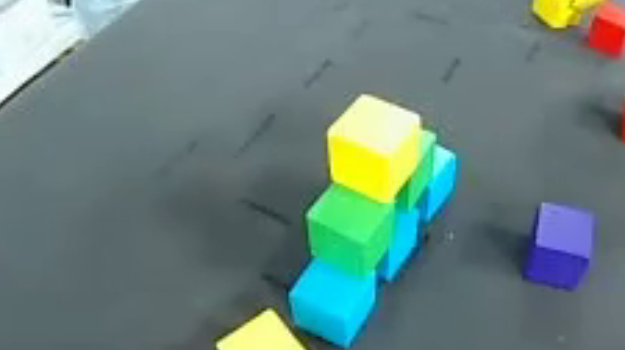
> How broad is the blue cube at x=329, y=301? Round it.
4 centimeters
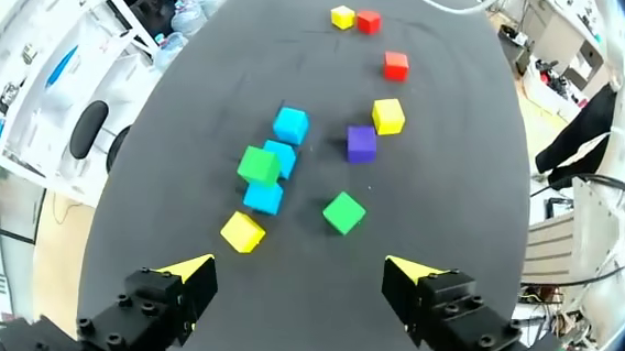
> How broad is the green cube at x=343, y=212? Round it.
3 centimeters
